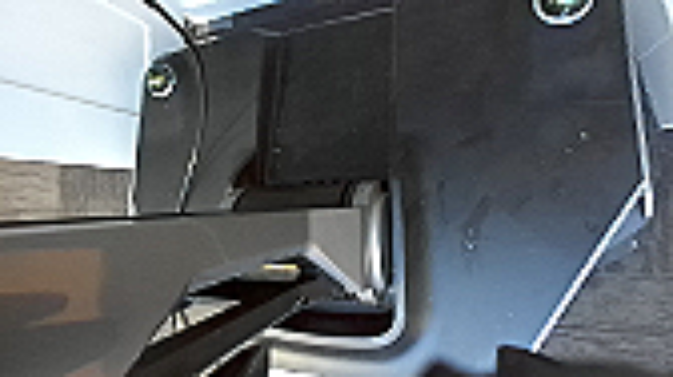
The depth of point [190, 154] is 0.52 metres.
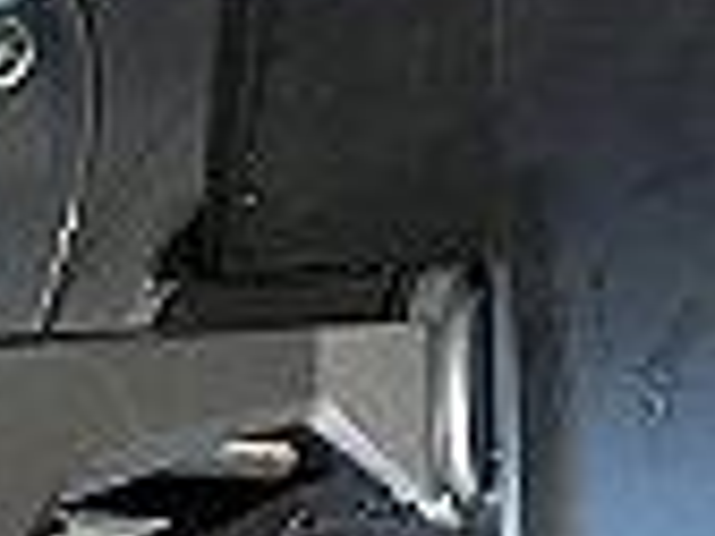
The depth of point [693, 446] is 0.36 metres.
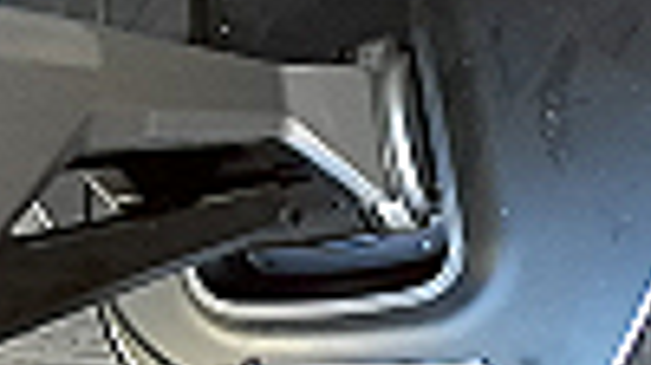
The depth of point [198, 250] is 0.20 metres.
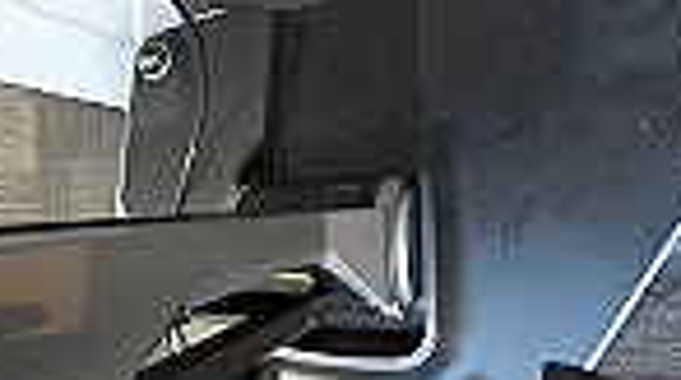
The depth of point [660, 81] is 0.34 metres.
